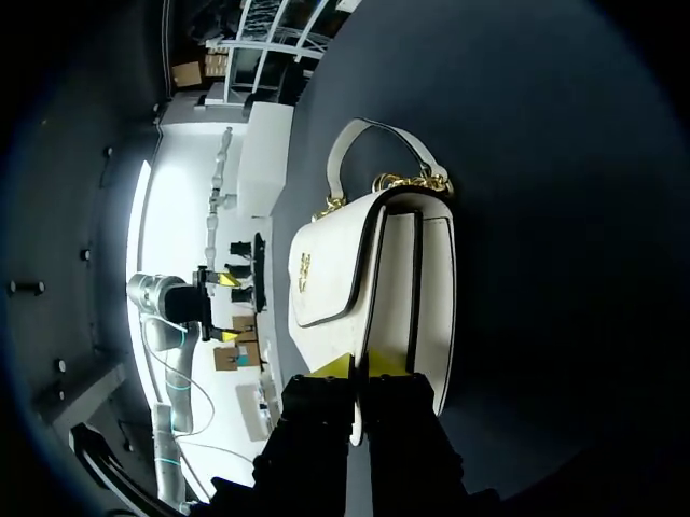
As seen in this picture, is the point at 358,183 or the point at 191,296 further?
the point at 191,296

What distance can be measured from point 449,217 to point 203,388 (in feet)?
10.973

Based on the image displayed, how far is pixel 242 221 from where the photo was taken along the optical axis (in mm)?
2683

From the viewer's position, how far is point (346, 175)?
0.827 feet

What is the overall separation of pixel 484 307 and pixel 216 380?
324.9 cm

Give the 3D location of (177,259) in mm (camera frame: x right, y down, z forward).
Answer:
(-2227, -102, 2162)

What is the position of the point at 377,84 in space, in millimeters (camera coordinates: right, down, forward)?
(22, -203, 193)

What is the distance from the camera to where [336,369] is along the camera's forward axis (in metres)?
0.092

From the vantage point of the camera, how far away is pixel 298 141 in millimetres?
505

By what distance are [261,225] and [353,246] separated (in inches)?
120.18

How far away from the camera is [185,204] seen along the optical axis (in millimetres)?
2240

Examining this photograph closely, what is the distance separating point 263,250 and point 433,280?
190.4cm

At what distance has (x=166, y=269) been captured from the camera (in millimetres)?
2072

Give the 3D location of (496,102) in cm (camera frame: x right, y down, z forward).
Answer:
(8.0, -9.5, 8.7)

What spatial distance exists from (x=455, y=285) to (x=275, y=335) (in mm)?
766

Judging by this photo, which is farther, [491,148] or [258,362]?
[258,362]

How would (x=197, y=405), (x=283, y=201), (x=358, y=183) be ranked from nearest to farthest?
(x=358, y=183) < (x=283, y=201) < (x=197, y=405)

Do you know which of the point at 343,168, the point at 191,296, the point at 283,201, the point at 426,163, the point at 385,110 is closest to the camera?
the point at 426,163

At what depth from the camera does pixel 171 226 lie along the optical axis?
2.137 m

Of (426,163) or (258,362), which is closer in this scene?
(426,163)

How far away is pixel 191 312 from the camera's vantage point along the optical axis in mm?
343

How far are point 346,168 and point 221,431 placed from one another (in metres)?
3.690

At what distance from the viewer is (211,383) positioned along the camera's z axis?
7.358 feet
